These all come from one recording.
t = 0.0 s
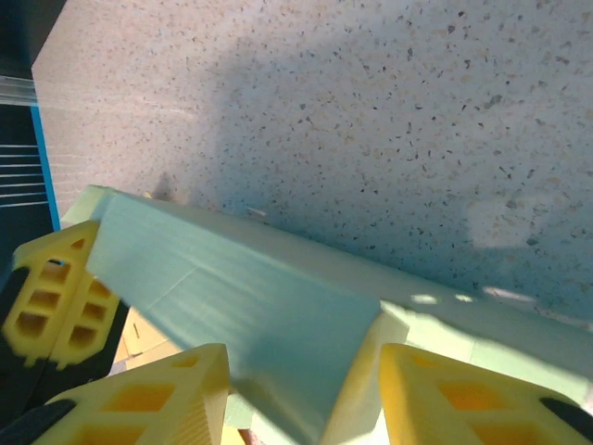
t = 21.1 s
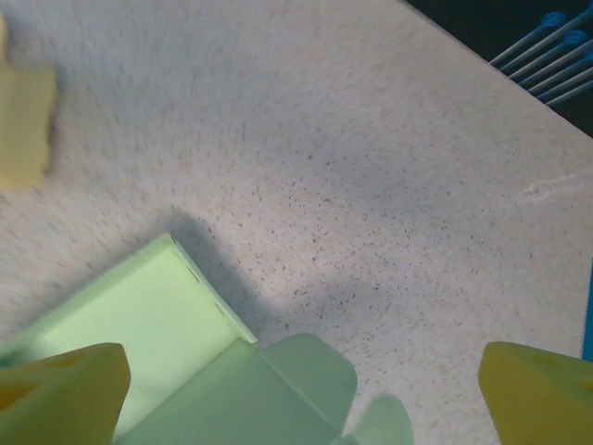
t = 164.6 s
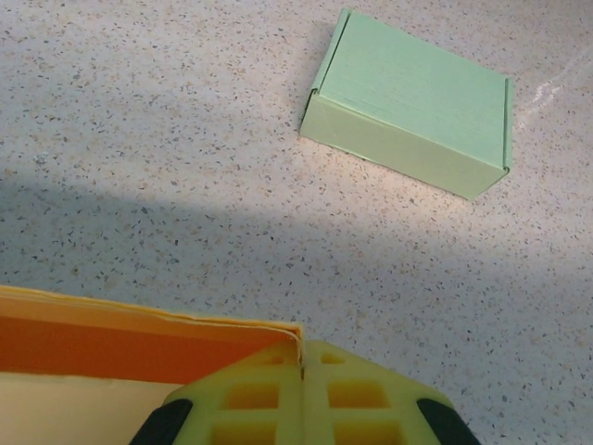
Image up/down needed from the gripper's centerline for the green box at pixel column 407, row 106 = up
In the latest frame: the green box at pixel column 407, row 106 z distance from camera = 258 mm
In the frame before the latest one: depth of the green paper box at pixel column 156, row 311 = 296 mm
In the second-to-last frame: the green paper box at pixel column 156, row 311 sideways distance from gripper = left: 118 mm
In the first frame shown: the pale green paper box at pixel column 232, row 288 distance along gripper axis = 31 mm
